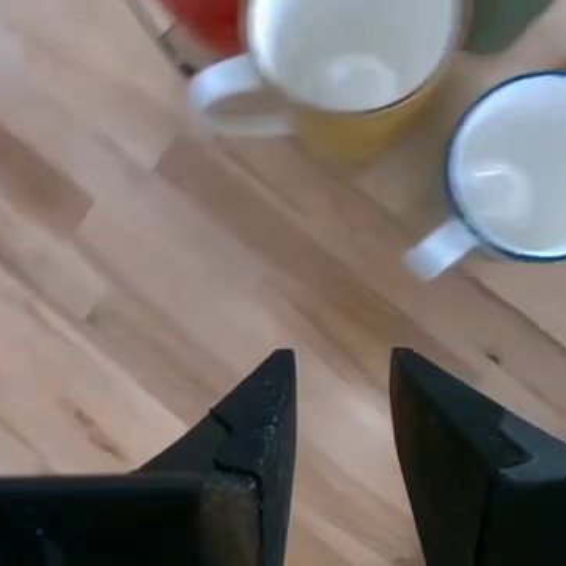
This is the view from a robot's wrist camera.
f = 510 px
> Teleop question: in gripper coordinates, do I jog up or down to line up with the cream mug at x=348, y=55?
up
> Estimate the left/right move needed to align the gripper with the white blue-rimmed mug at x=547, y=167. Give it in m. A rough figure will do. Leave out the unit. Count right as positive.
+0.13
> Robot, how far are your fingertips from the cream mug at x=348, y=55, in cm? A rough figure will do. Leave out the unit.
16
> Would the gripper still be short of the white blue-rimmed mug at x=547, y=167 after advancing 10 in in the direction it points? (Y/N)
N
